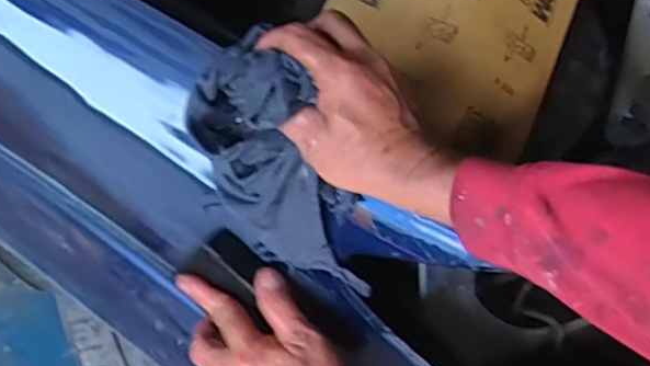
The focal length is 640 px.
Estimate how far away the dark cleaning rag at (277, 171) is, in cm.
46.0
